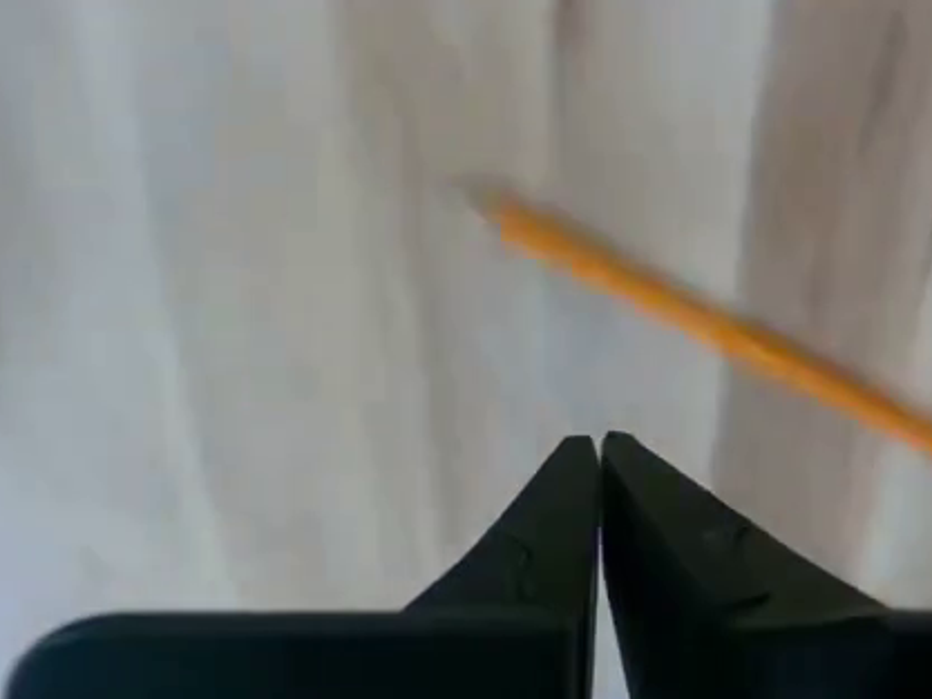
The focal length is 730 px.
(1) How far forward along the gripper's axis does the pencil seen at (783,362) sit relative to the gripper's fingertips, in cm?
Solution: approx. 6.2 centimeters
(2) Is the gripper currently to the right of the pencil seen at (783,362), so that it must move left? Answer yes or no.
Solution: no
